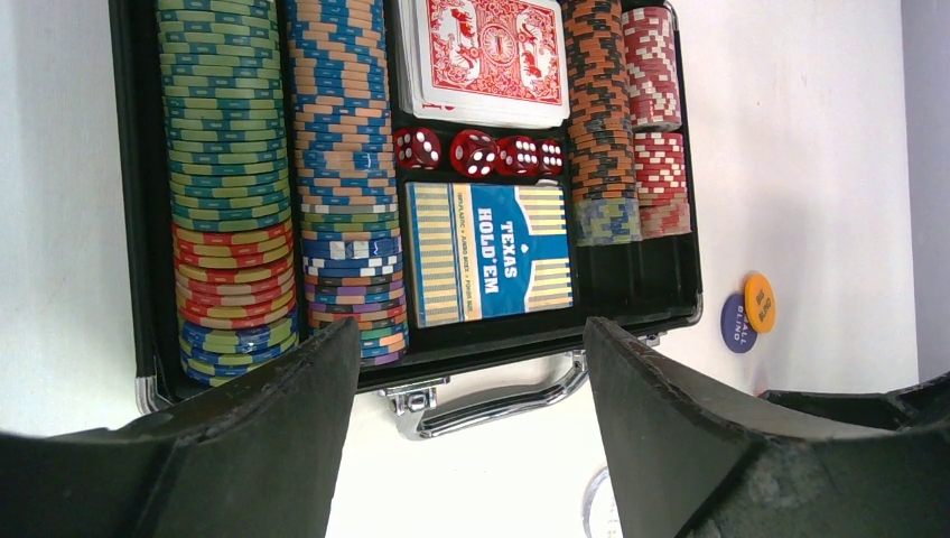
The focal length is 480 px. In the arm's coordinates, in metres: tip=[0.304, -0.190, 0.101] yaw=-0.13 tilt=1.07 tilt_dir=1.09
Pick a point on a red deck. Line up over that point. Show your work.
Red deck: pixel (484, 50)
Going straight down, the gripper lands at: (406, 324)
Gap right in the image ≈ 0.044 m
Gap up in the image ≈ 0.131 m
Image right, in the arm's axes = (cos(yaw), sin(yaw)) = (cos(-0.13), sin(-0.13)) = (0.992, -0.130)
Image up, in the arm's axes = (-sin(yaw), cos(yaw)) = (0.130, 0.992)
Move = gap right × image right + gap up × image up = 0.044 × (0.992, -0.130) + 0.131 × (0.130, 0.992) = (0.061, 0.124) m
Goal = tip + move = (0.304, -0.190) + (0.061, 0.124) = (0.365, -0.066) m
Length of the move = √(0.061² + 0.124²) = 0.138 m
Lined up before the move (within 0.02 m)? 0.138 ≥ 0.02, so no
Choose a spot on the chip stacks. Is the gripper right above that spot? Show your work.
Chip stacks: pixel (224, 168)
Going straight down, the gripper lands at: (406, 324)
Gap right in the image ≈ -0.066 m
Gap up in the image ≈ 0.053 m
Image right, in the arm's axes = (cos(yaw), sin(yaw)) = (cos(-0.13), sin(-0.13)) = (0.992, -0.130)
Image up, in the arm's axes = (-sin(yaw), cos(yaw)) = (0.130, 0.992)
Move = gap right × image right + gap up × image up = -0.066 × (0.992, -0.130) + 0.053 × (0.130, 0.992) = (-0.059, 0.061) m
Goal = tip + move = (0.304, -0.190) + (-0.059, 0.061) = (0.245, -0.129) m
Length of the move = √((-0.059)² + 0.061²) = 0.085 m
Lined up (within 0.02 m)? 0.085 ≥ 0.02, so no
